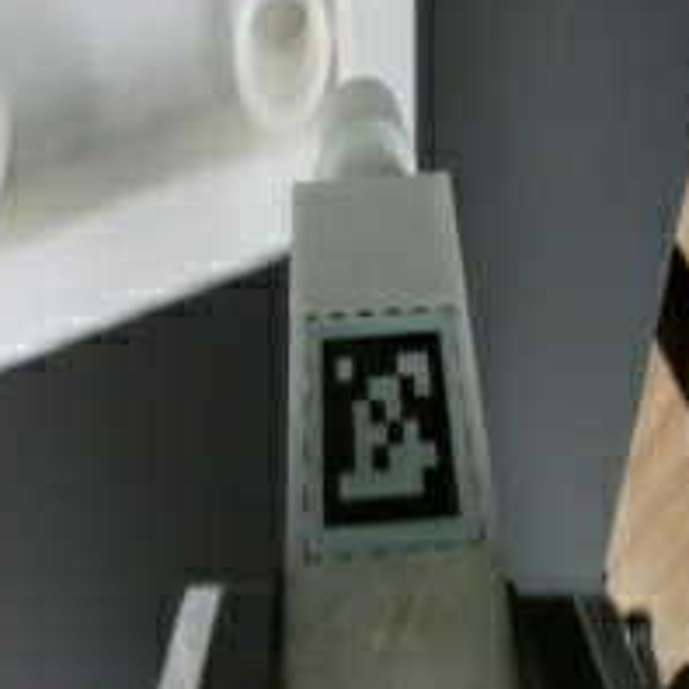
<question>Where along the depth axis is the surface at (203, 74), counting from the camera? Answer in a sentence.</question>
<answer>Looking through the camera, the surface at (203, 74) is about 211 millimeters away.</answer>
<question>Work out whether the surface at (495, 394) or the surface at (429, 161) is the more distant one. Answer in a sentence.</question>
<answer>Of the surface at (495, 394) and the surface at (429, 161), the one with the larger depth is the surface at (495, 394).</answer>
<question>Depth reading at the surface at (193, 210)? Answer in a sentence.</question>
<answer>The distance between the lens and the surface at (193, 210) is 202 millimeters.</answer>
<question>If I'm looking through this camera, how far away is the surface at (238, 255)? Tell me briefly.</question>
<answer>The depth of the surface at (238, 255) is 213 millimeters.</answer>
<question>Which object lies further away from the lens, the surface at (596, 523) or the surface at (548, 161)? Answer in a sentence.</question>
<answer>As for the surface at (596, 523) and the surface at (548, 161), the farther away is the surface at (596, 523).</answer>
